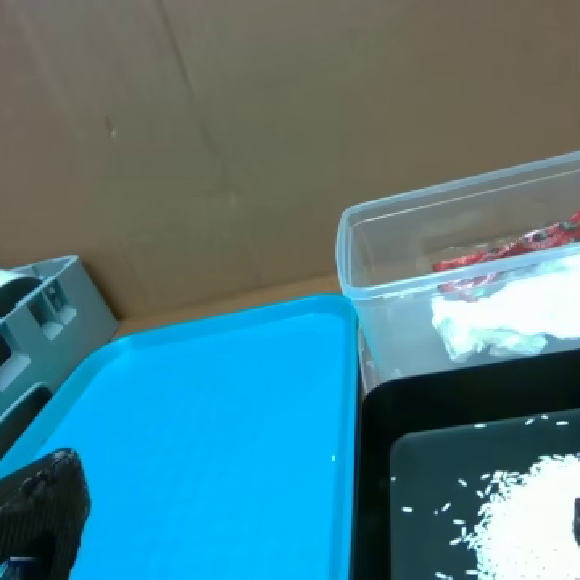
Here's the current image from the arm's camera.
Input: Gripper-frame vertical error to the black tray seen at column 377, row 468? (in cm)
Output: 17.1cm down
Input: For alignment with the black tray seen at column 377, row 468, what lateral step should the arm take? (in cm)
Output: 2.7cm to the right
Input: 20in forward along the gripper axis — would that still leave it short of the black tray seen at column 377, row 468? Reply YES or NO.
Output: NO
